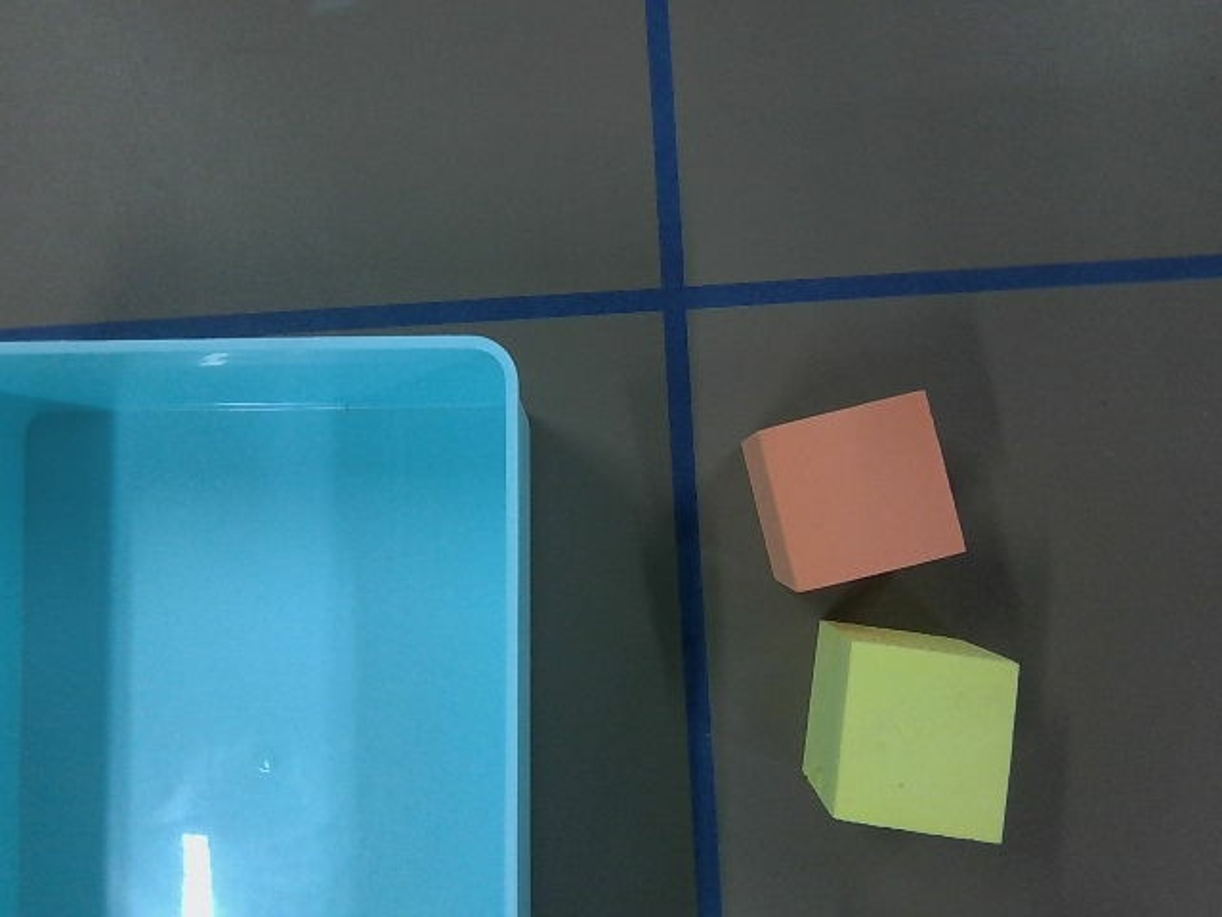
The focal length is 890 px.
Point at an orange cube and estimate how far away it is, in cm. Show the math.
Pixel: (850, 486)
Opposite edges: (832, 414), (872, 573)
Span in pixels = sqrt((872 - 832)^2 + (573 - 414)^2) = 164 px
Physical span ≈ 6.0 cm
Distance = focal length * physical span / span in pixels = 890 * 6.0 / 164 = 32.6 cm
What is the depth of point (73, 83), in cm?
40.2
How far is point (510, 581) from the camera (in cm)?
29.2
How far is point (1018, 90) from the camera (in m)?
0.386
